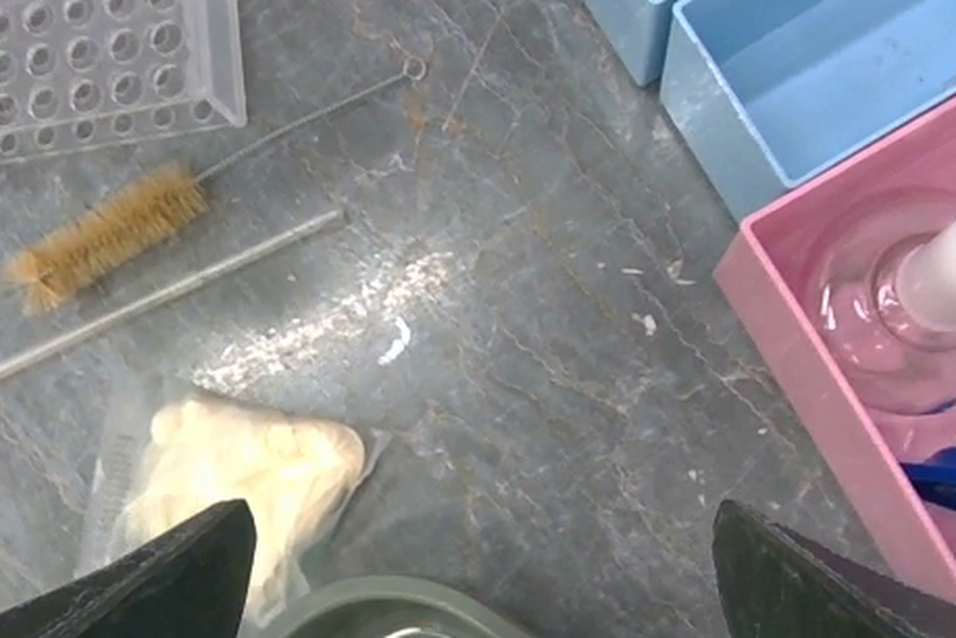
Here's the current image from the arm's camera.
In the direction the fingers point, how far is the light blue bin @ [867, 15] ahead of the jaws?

25.5 cm.

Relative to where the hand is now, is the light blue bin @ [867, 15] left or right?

right

